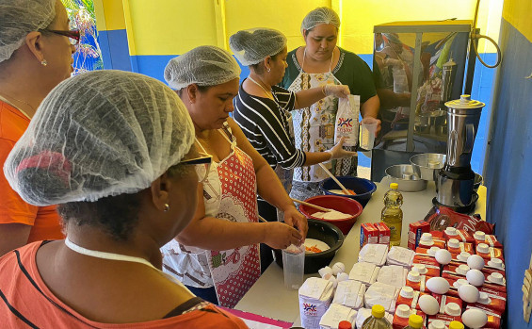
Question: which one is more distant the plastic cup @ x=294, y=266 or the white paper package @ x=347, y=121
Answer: It would be the white paper package.

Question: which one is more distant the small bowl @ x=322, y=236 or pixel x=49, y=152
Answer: It would be the small bowl @ x=322, y=236.

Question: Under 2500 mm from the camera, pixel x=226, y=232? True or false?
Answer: True.

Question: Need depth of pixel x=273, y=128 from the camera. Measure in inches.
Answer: Depth: 86.9 in.

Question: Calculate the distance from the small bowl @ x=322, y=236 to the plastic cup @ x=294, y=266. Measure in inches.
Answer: Around 10.5 in.

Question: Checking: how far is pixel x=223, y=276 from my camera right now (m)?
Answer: Roughly 1.830 m from the viewpoint.

